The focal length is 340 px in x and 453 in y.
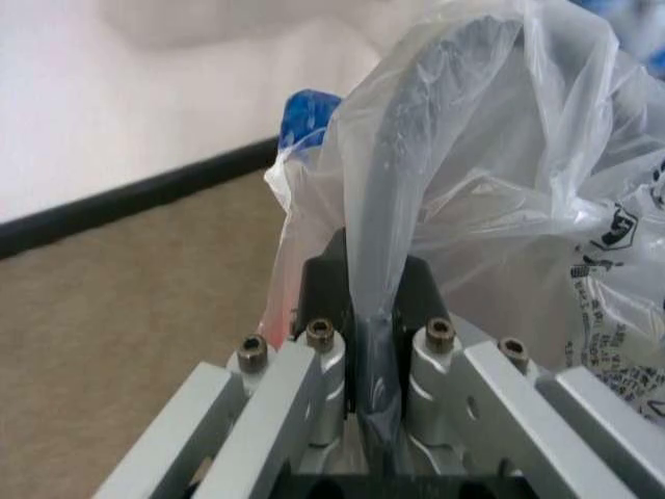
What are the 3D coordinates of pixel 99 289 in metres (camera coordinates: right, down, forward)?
(-0.312, 0.038, 0.449)

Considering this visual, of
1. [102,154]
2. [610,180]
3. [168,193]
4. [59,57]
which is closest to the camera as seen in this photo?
[610,180]

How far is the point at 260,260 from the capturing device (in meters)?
0.52

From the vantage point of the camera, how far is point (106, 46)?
310 millimetres

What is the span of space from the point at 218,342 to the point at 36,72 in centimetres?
29.6

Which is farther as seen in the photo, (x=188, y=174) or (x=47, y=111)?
(x=188, y=174)

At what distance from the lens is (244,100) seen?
0.44 meters

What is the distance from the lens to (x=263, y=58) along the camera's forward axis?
407mm

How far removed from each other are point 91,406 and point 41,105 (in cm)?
26.4

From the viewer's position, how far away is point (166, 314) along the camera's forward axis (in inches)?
18.26

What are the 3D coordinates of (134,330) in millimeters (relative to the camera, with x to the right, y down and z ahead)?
(-263, 79, 447)

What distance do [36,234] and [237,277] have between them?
0.832 feet

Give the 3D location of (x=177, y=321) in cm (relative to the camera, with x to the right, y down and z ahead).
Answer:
(-21.3, 7.3, 46.5)

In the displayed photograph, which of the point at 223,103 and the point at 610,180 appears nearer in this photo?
the point at 610,180

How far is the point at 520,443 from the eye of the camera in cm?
6.4

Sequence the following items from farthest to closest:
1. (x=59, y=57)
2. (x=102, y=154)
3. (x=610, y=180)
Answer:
1. (x=102, y=154)
2. (x=59, y=57)
3. (x=610, y=180)

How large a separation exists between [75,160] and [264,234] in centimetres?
24.9

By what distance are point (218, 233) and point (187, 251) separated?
0.160 feet

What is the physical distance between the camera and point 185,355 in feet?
1.50

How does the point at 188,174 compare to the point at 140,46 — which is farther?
the point at 188,174

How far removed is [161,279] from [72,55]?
23.6 centimetres

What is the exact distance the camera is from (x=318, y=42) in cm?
42.9

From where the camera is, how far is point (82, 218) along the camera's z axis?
1.463 ft
